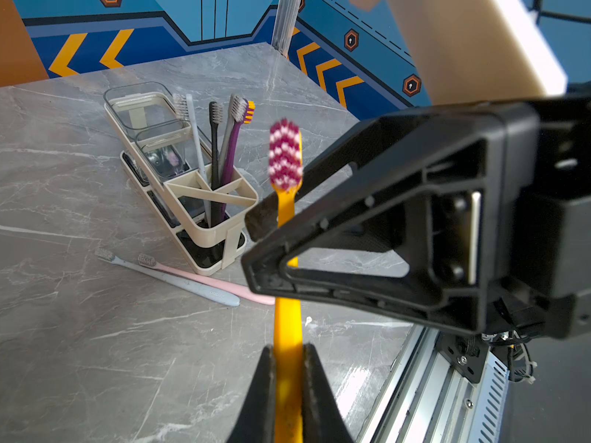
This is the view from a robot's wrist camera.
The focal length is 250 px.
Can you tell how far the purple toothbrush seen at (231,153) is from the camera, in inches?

Estimated at 11.0 inches.

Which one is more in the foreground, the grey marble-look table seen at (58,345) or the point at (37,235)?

The grey marble-look table seen at (58,345) is closest.

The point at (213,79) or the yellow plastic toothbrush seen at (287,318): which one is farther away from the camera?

The point at (213,79) is farther.

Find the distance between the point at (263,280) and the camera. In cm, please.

9.1 centimetres from the camera.

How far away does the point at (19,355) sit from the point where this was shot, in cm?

Looks like 24.2 centimetres.

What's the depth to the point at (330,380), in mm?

About 318 millimetres.

